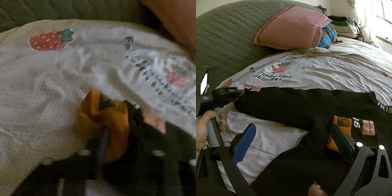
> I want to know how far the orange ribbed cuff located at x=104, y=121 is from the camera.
11.5 cm
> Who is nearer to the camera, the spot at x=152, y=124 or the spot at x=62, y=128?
the spot at x=62, y=128
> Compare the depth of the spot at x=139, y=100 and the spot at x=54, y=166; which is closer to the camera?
the spot at x=54, y=166
